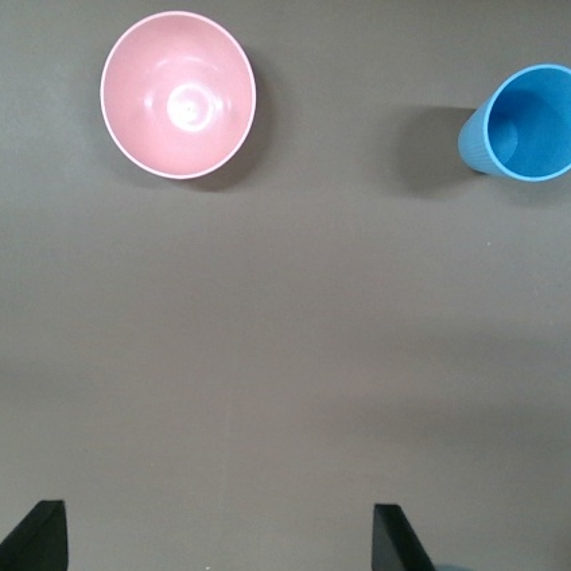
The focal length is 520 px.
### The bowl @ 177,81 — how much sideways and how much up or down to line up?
Shift 6.2 cm left and 24.8 cm up.

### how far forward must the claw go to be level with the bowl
The bowl is 35.0 cm ahead.

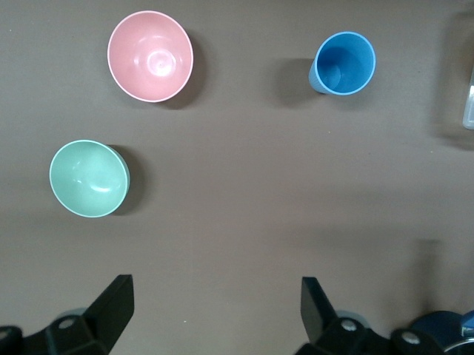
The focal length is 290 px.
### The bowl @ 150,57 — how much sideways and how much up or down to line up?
Shift 13.6 cm left and 22.8 cm up.

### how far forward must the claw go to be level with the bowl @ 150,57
The bowl @ 150,57 is 35.1 cm ahead.

